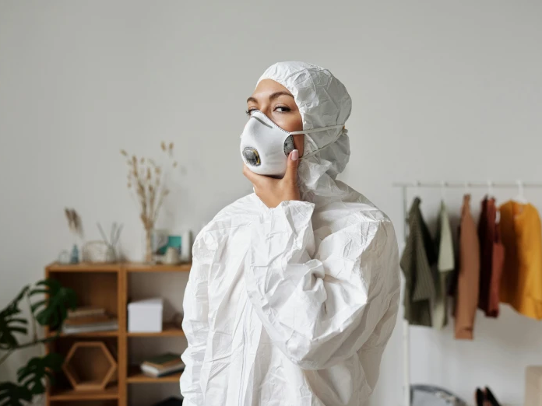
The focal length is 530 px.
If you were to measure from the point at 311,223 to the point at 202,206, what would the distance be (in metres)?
2.24

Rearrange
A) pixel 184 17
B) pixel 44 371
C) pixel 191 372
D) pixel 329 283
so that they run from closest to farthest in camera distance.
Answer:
pixel 329 283 → pixel 191 372 → pixel 44 371 → pixel 184 17

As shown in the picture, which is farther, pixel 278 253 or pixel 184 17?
pixel 184 17

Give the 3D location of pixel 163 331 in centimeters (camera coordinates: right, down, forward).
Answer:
(-61, 73, 303)

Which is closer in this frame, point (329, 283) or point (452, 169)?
point (329, 283)

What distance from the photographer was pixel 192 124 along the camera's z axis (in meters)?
3.30

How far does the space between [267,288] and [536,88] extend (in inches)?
121

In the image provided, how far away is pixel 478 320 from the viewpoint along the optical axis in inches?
135

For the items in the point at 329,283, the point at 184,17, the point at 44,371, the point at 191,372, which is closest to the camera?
the point at 329,283

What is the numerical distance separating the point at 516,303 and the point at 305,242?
8.29 feet

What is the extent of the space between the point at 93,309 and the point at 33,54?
1572 millimetres

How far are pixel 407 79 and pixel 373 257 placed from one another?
8.29 feet

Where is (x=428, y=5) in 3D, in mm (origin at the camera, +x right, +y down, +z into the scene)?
(1008, -1261, 3373)

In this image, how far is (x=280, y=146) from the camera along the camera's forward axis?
1.22m

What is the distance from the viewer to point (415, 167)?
3.38 m

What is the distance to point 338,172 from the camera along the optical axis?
1306 mm

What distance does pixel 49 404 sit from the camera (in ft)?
9.85

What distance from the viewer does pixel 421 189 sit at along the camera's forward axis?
3.38 m

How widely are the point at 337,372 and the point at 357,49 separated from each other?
2.63 metres

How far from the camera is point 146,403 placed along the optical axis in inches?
129

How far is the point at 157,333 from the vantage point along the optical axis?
301cm

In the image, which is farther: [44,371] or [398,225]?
[398,225]

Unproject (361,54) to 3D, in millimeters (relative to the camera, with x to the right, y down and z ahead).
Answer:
(574, -943, 3348)
